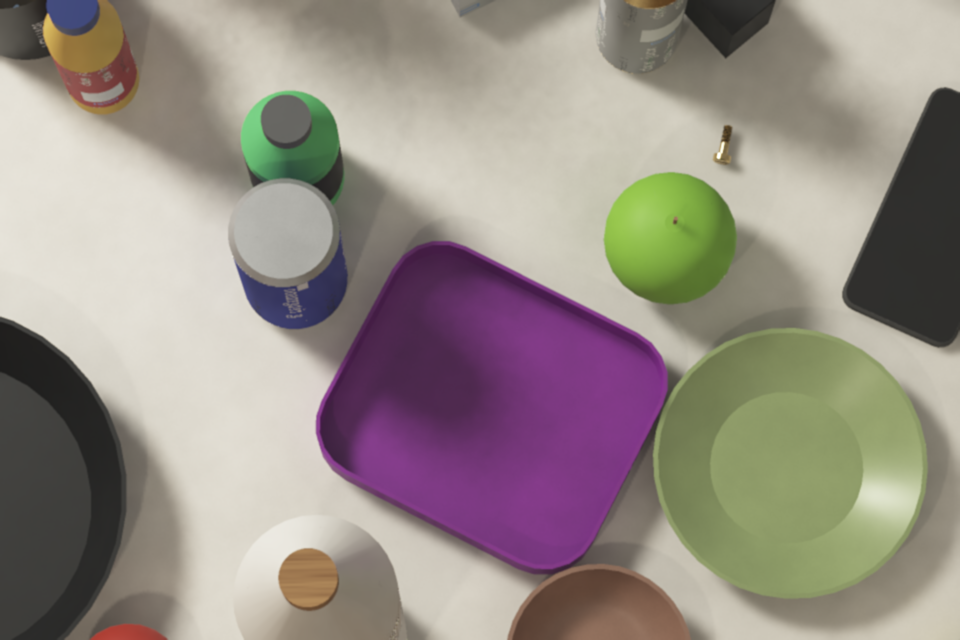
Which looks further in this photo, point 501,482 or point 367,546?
point 501,482

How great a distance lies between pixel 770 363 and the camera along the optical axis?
1732mm

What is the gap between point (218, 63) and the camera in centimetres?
178.7

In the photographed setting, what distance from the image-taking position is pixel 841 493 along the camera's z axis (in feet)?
5.65

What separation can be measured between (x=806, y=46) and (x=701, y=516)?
1.037ft

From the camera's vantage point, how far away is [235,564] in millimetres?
1716

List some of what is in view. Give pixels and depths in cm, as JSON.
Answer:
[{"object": "bottle", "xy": [293, 142], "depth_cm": 164.7}, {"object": "can", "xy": [289, 253], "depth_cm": 163.4}]

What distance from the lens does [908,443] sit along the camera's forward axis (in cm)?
171.5

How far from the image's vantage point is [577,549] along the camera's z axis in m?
1.72

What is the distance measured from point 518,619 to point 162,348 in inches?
11.14

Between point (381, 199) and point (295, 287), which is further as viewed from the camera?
point (381, 199)

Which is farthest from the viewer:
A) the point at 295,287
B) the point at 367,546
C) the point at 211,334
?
the point at 211,334

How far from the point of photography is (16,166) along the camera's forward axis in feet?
5.81

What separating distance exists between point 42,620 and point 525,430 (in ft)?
1.04

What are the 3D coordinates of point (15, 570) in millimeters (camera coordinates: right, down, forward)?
(-285, 154, 1710)

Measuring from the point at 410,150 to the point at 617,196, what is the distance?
0.443 ft

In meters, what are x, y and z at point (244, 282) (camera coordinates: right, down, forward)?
(-0.142, -0.023, 1.676)

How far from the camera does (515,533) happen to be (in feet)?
5.64
